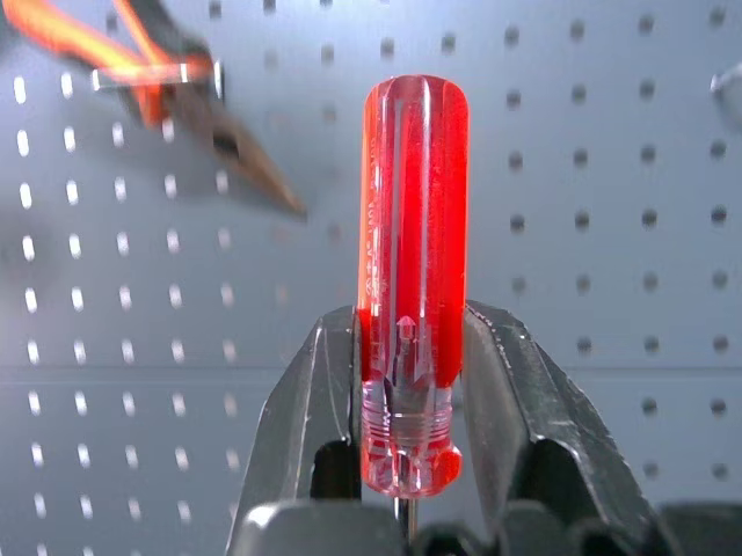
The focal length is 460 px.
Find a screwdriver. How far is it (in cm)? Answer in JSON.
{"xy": [415, 115], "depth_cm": 9.8}
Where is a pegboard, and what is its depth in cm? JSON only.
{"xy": [155, 283], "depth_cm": 19.5}
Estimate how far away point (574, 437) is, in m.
0.062
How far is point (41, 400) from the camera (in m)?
0.206
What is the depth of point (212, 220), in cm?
19.0
